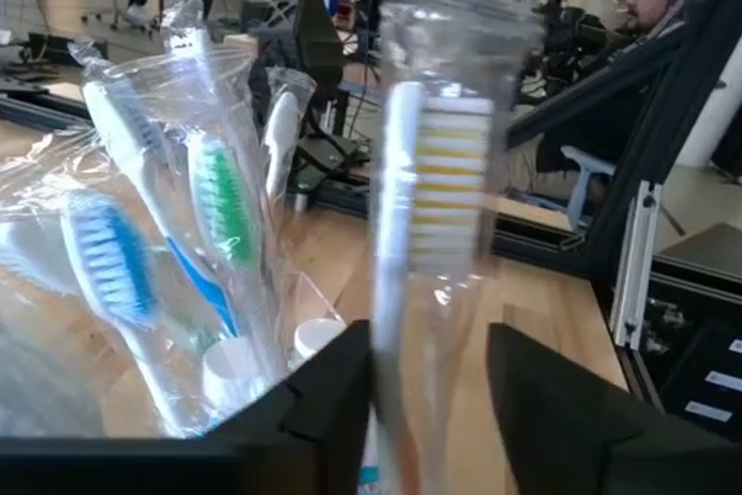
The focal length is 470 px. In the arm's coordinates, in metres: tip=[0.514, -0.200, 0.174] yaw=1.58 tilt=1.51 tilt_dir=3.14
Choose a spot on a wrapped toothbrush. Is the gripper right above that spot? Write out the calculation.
Wrapped toothbrush: at (425, 219)
Spot straight below the gripper: (427, 347)
Offset right in the image: about -0.011 m
Offset up in the image: about -0.004 m
Image right, in the arm's axes = (cos(yaw), sin(yaw)) = (cos(1.58), sin(1.58)) = (-0.009, 1.000)
Image up, in the arm's axes = (-sin(yaw), cos(yaw)) = (-1.000, -0.009)
Move = offset right * image right + offset up * image up = -0.011 * (-0.009, 1.000) + (-0.004) * (-1.000, -0.009) = (0.004, -0.011) m
New position = tip + move = (0.514, -0.200) + (0.004, -0.011) = (0.518, -0.211) m
Distance to move = sqrt(0.004^2 + (-0.011)^2) = 0.012 m
Lined up (within 0.02 m)? 0.012 < 0.02, so yes
